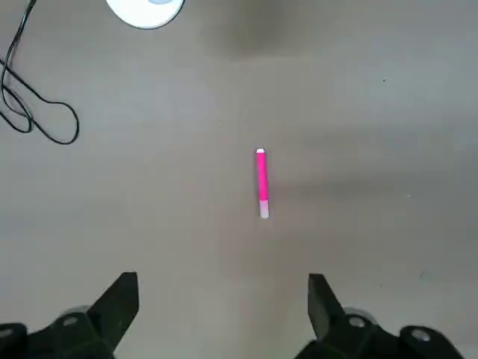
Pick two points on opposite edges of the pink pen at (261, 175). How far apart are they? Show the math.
Actual size ~ 13.3 cm
Edge pixels: (260, 149), (264, 217)
Apparent size = sqrt((264 - 260)**2 + (217 - 149)**2) = 68 px
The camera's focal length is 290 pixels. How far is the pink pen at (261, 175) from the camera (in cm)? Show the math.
Distance from the camera = focal length * actual size / apparent size = 290 * 13.3 / 68 = 56.7 cm
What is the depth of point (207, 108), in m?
0.527
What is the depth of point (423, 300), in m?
0.608
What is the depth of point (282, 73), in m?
0.512
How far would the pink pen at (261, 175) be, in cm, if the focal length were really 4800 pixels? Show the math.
Distance from the camera = focal length * actual size / apparent size = 4800 * 13.3 / 68 = 938.8 cm
